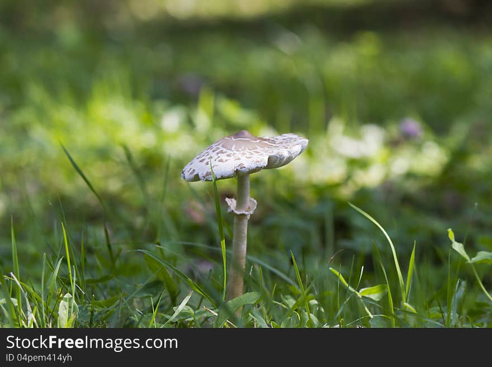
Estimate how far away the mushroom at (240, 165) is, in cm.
157.3
